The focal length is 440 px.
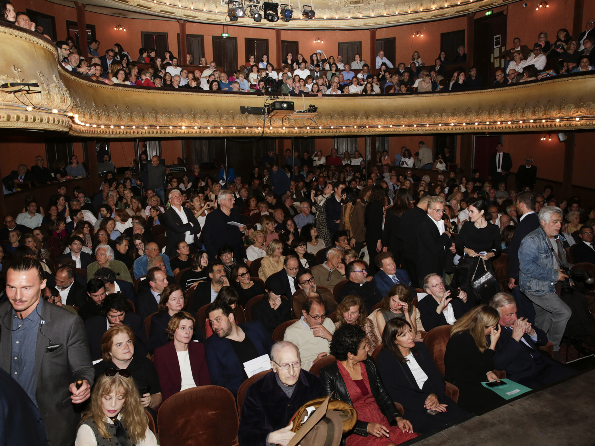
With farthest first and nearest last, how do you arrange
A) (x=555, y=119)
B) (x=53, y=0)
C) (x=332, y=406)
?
(x=53, y=0) → (x=555, y=119) → (x=332, y=406)

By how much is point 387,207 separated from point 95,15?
1210 cm

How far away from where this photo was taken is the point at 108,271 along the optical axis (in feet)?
15.1

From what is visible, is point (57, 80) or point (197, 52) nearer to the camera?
point (57, 80)

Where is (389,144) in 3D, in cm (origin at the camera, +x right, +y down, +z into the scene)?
(359, -304, 1698)

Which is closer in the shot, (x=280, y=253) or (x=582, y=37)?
(x=280, y=253)

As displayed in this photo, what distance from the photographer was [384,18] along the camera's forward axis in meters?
14.6

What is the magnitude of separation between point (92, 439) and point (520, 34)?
14.8 m

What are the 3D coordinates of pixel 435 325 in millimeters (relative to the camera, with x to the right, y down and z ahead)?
(1309, 977, 4147)

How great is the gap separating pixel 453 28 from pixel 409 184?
791 centimetres

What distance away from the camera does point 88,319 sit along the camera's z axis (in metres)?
3.83

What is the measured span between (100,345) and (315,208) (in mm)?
4984

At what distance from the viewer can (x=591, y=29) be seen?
9704mm

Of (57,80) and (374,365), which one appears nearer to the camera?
(374,365)

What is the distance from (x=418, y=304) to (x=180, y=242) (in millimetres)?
3209

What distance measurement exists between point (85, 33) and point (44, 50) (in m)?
6.70

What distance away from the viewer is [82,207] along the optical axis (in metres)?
8.94

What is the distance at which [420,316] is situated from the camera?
14.0 feet

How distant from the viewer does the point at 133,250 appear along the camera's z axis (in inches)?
237

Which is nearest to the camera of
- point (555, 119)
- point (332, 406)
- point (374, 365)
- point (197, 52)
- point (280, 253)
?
point (332, 406)

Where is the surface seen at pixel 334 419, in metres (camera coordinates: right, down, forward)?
(0.19, 0.97, 2.17)

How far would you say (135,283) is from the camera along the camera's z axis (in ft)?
18.4

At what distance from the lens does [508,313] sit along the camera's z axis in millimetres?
3670
